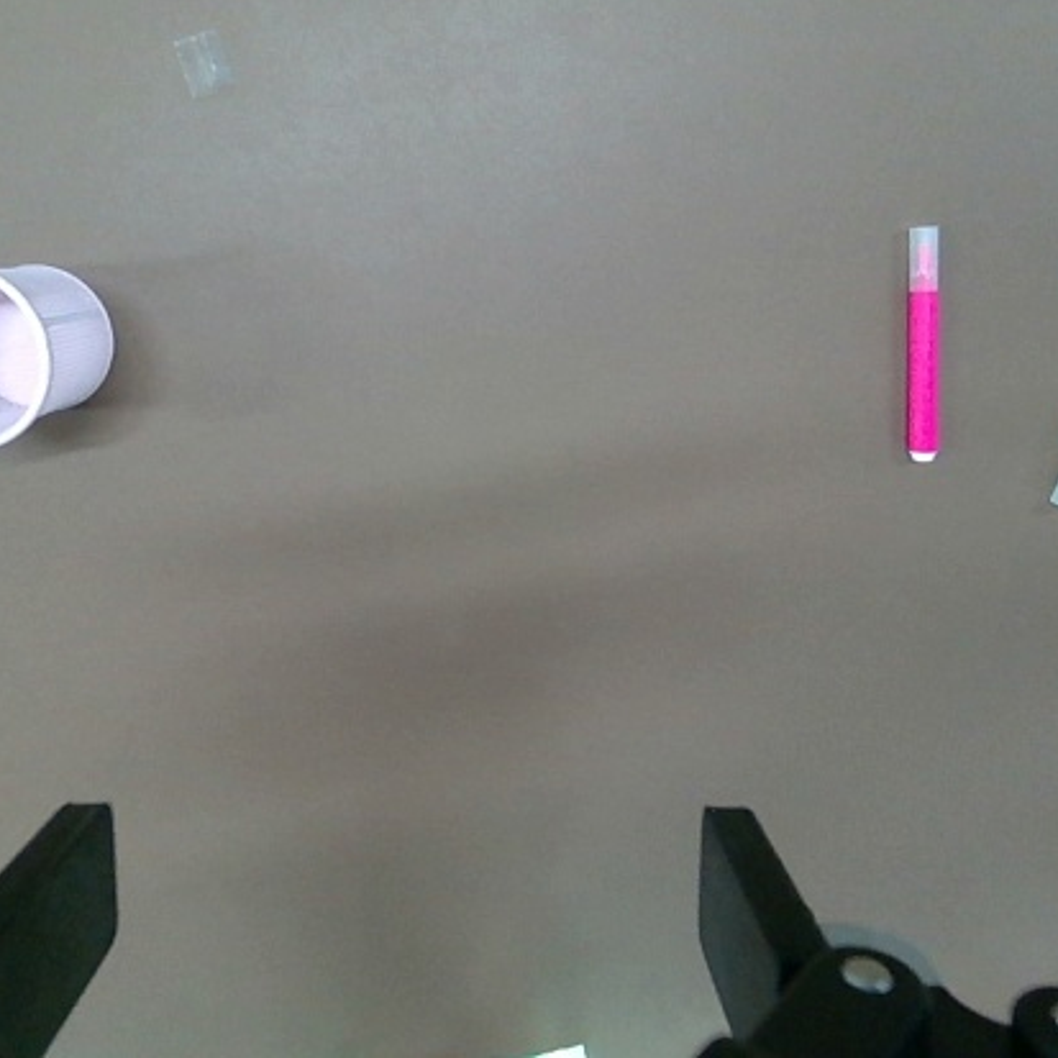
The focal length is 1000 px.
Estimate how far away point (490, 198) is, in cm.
54.3
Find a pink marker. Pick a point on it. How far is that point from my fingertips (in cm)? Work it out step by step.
Where the fingertips would meet: pixel (411, 829), depth ≈ 16.4 cm
Pink marker: pixel (923, 236), depth ≈ 54.5 cm
Ahead = object depth - fingertip depth = 54.5 - 16.4 = 38.1 cm
Right of the fingertips ≈ 25.8 cm
Down from the fingertips ≈ -18.2 cm
Distance = sqrt(ahead^2 + right^2 + down^2) = sqrt(38.1^2 + 25.8^2 + (-18.2)^2) = 49.5 cm
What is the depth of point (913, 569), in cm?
58.7
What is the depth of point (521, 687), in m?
0.600
